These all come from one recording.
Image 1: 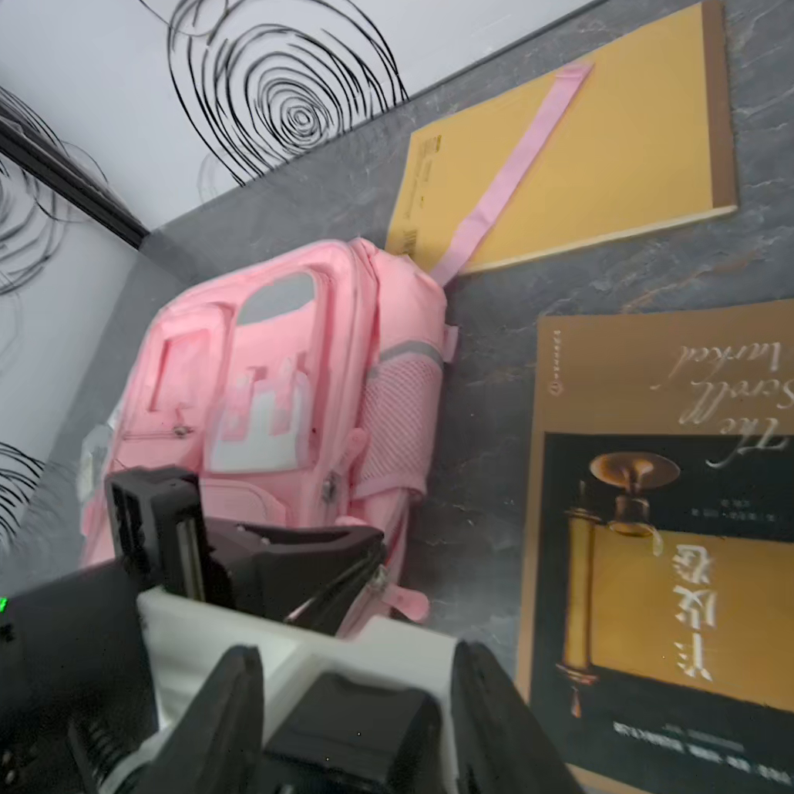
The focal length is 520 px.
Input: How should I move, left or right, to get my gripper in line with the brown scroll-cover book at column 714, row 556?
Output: right
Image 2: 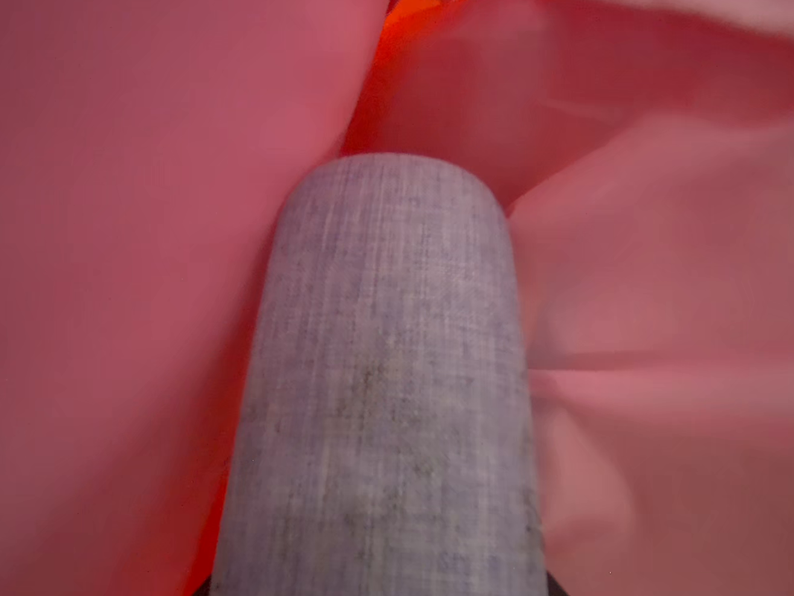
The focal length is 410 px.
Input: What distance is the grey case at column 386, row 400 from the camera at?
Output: approximately 2.8 in
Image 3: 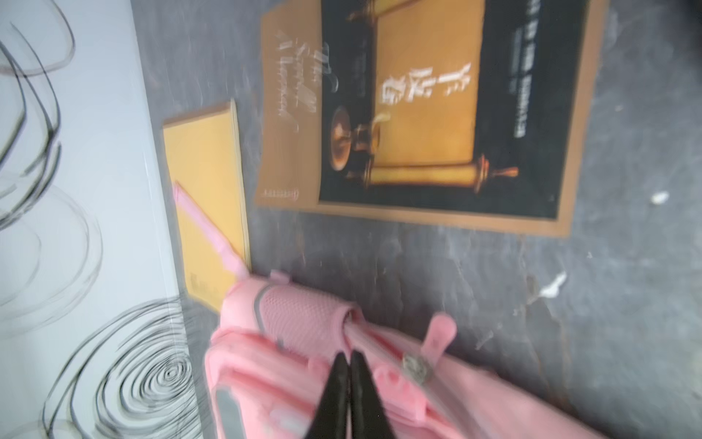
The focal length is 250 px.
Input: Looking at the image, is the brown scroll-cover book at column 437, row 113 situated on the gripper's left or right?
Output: right
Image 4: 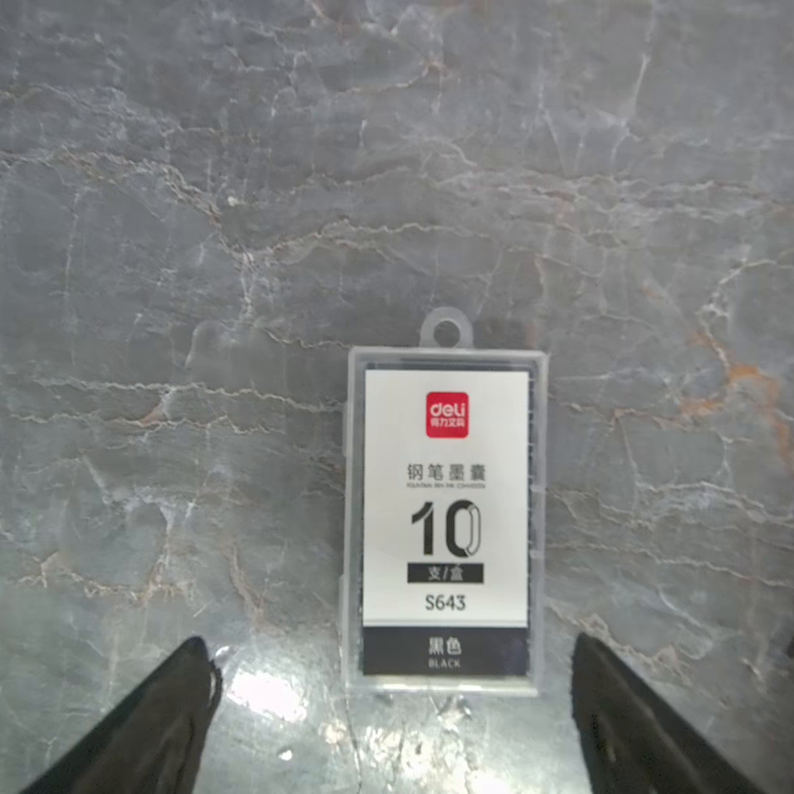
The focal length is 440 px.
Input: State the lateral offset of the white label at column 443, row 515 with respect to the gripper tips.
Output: right: 0.6 in
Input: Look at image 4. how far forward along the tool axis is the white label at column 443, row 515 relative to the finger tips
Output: approximately 1.4 in
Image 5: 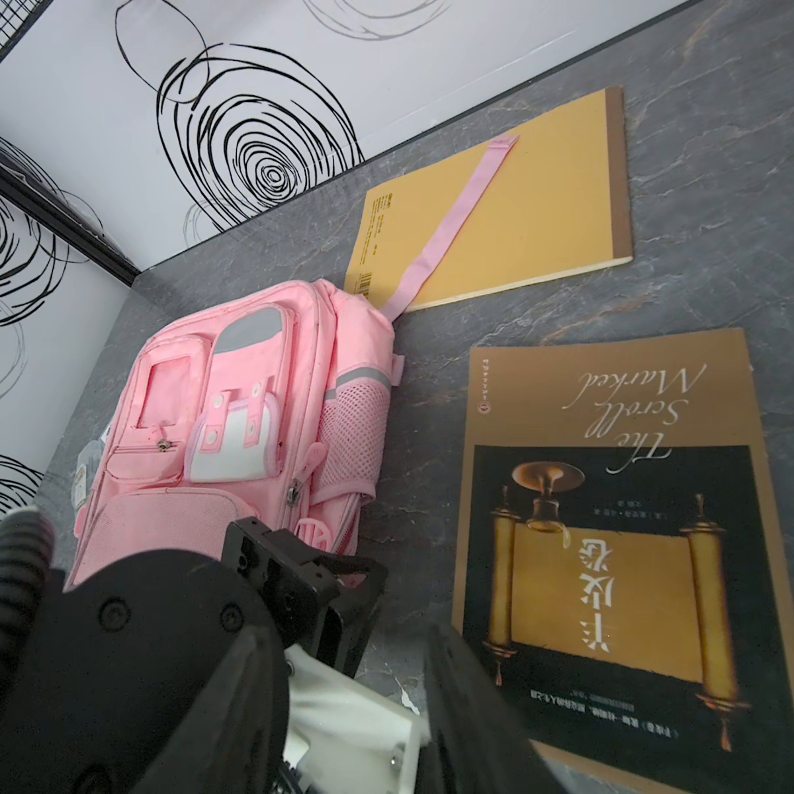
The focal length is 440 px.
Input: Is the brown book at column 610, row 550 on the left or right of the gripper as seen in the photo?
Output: right
